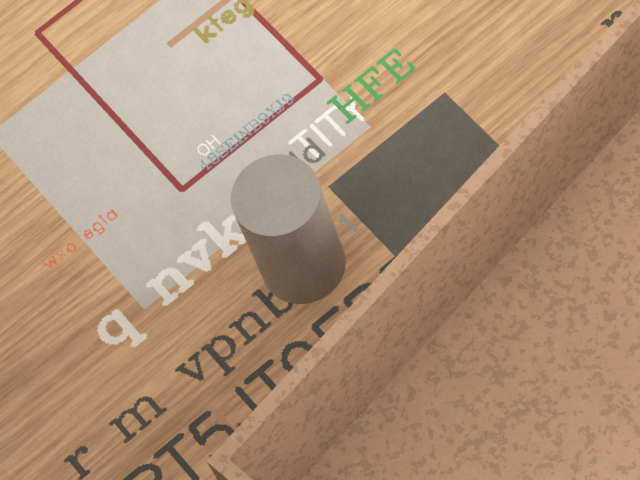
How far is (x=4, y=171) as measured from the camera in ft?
3.436

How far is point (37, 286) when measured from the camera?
3.345 ft

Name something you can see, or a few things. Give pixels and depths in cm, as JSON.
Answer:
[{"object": "cylinder", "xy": [288, 228], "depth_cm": 93.6}]

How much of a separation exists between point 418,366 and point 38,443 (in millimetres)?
163

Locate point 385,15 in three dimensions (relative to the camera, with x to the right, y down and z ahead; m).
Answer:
(0.029, -0.100, 1.050)

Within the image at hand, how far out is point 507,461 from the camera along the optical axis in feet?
3.100

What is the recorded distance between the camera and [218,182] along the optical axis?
40.44 inches

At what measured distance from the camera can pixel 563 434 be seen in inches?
37.24

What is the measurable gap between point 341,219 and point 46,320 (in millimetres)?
134

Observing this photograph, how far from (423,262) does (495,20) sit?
0.164 metres

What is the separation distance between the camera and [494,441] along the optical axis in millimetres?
949

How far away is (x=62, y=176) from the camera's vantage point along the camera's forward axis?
3.417 feet

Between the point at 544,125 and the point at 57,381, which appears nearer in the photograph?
the point at 544,125

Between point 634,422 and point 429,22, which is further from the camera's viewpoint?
point 429,22

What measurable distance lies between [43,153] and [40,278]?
61 mm

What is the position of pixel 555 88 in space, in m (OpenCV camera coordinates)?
(0.093, -0.060, 0.932)

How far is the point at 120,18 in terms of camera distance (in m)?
1.072
